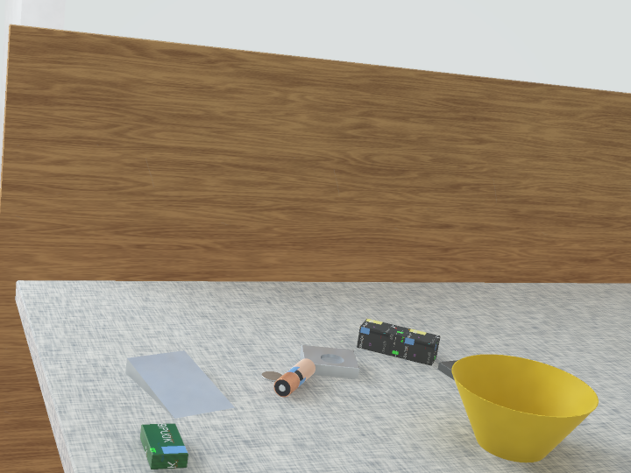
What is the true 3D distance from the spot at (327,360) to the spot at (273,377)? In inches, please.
3
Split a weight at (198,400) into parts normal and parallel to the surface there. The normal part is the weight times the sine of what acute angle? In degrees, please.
81
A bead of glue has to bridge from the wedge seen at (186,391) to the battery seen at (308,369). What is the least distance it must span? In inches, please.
2
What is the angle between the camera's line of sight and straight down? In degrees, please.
75
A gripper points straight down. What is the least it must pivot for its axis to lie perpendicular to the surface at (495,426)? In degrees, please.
61
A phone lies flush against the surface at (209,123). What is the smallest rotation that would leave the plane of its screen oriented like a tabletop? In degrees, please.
90
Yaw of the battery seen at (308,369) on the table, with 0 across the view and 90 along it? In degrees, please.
68
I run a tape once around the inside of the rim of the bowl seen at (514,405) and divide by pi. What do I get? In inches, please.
6
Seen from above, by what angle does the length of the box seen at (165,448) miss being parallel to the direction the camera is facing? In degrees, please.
22
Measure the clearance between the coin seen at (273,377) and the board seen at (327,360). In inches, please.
1
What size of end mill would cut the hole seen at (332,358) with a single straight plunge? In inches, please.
1
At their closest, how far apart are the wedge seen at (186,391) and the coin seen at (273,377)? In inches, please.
3
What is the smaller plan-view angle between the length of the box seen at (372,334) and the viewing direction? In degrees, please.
75
